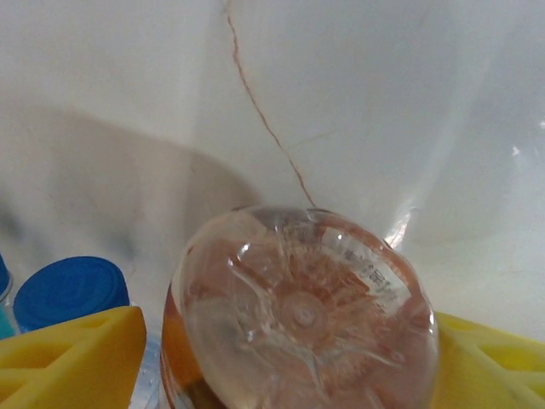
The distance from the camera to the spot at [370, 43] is seven centimetres.
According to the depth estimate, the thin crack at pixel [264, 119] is nine centimetres from the camera.
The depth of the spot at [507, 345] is seven centimetres.
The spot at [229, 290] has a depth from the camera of seven centimetres.
